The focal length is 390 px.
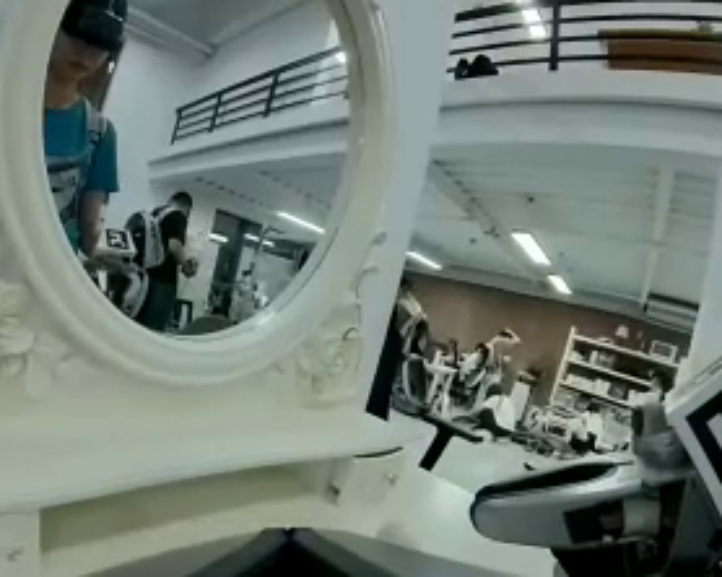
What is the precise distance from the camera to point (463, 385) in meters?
5.24

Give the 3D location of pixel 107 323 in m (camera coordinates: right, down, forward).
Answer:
(-0.247, 0.029, 0.333)

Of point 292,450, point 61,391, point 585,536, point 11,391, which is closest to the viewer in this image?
point 585,536

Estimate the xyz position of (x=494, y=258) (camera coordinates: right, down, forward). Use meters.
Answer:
(1.658, -0.386, 4.933)

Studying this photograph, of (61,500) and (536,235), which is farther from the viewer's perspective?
(536,235)

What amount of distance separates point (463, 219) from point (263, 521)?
4297 mm

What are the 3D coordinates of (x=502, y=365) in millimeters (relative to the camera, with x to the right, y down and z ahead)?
(1948, 1003, 5285)

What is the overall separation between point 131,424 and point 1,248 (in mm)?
227

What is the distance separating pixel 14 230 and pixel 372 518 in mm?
548

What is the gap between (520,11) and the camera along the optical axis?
2852 millimetres

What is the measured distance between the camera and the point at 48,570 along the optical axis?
20.9cm

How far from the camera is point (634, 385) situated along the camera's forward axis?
4903 mm

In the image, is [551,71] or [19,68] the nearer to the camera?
[19,68]

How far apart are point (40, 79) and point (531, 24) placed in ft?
11.63

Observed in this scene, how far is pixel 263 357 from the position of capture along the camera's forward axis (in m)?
0.51

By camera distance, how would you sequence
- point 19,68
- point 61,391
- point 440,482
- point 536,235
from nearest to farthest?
point 19,68
point 61,391
point 440,482
point 536,235

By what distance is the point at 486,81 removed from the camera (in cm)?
274.3

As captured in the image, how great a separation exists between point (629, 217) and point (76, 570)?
4.42 meters

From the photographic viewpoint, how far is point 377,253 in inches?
26.96

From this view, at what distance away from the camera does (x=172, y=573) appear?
2.57 inches

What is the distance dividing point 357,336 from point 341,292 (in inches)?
3.94

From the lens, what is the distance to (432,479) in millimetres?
695

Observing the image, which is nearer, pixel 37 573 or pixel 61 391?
pixel 37 573
